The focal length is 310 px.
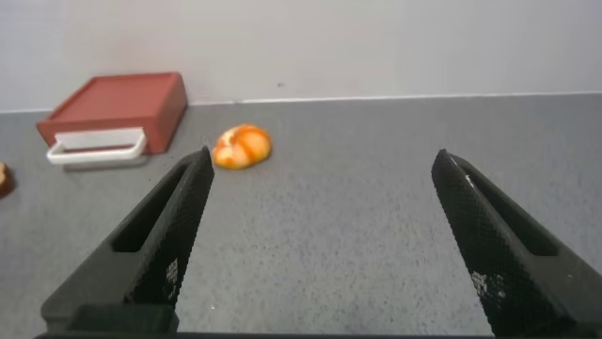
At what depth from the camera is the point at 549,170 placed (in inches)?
19.90

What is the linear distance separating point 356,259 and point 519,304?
0.313 meters

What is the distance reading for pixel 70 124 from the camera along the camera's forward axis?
0.515m

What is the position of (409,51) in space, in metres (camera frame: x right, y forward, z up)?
(0.248, 0.680, 0.272)

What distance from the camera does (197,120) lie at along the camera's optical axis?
0.678 meters

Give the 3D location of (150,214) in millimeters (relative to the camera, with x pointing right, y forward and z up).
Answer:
(-44, 90, -12)

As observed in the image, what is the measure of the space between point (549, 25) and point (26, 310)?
1023 millimetres

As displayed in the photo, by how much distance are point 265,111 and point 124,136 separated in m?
0.294

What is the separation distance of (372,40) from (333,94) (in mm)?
145

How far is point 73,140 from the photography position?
53.0cm

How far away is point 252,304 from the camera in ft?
1.105

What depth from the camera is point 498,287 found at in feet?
0.271

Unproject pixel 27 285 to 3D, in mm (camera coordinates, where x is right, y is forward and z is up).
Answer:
(-323, 361, -135)

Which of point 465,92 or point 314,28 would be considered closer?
point 314,28

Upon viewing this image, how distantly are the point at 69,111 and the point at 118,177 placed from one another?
169 mm

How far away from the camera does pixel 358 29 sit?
2.132 feet

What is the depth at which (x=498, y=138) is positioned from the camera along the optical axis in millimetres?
591

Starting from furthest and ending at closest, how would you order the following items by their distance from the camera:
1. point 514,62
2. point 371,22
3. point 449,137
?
point 514,62 > point 371,22 > point 449,137

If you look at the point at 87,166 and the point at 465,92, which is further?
the point at 465,92

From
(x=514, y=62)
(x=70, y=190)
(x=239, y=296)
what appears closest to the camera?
(x=239, y=296)

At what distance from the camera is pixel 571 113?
66.5 centimetres

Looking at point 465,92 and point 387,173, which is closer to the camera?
point 387,173

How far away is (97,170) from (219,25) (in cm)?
37.1
